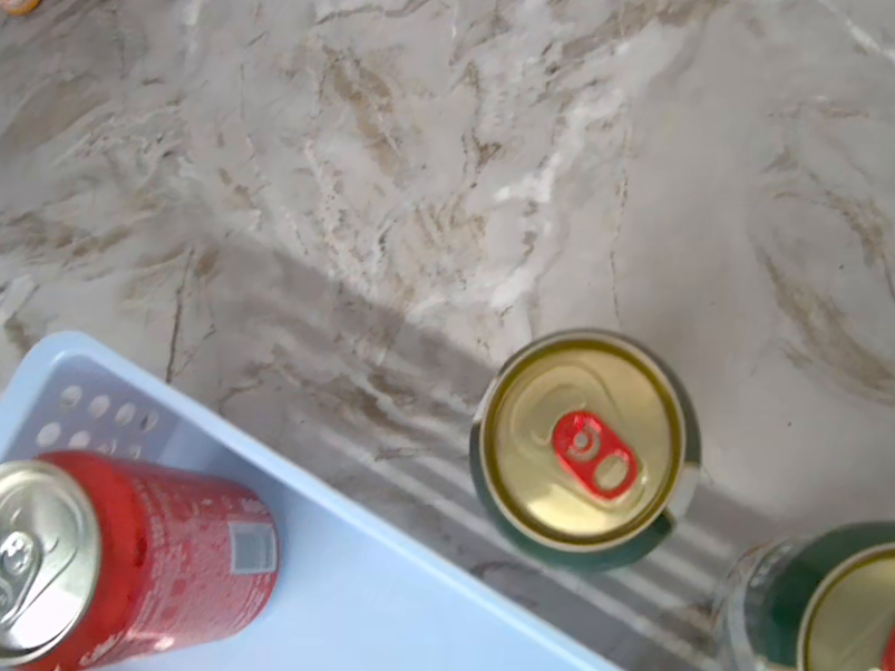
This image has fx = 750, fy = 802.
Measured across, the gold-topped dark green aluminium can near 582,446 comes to 2.4 inches.
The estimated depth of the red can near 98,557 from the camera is 8.5 inches.
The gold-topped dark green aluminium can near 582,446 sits 7.9 inches from the camera.
